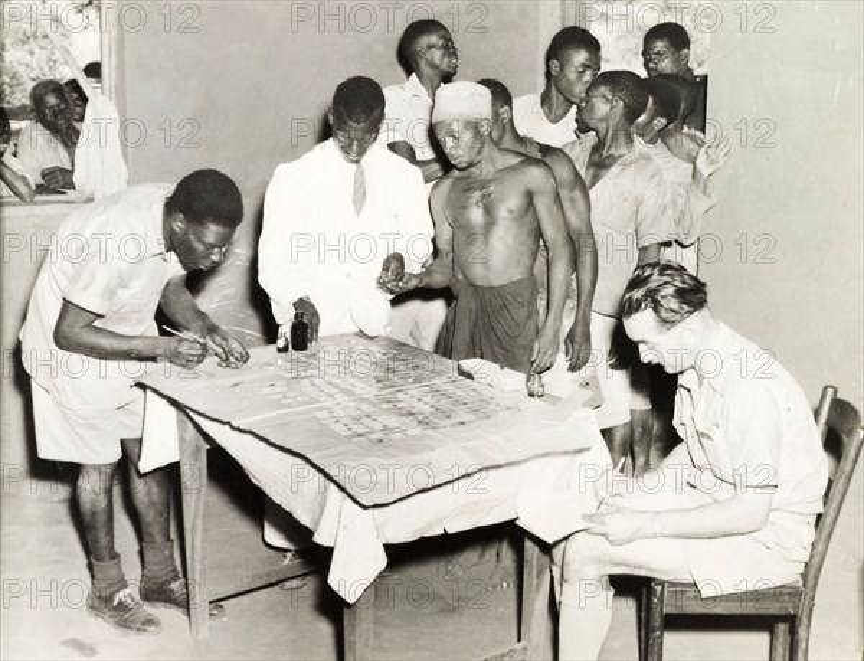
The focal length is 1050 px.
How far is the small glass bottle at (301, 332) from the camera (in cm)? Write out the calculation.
Edge pixels: (300, 312), (299, 351)
True size ≈ 16.5 cm
Apparent size = √((300 − 299)² + (351 − 312)²) = 39 px
Depth = focal length × true size ÷ apparent size = 1050 × 16.5 ÷ 39 = 444.2 cm
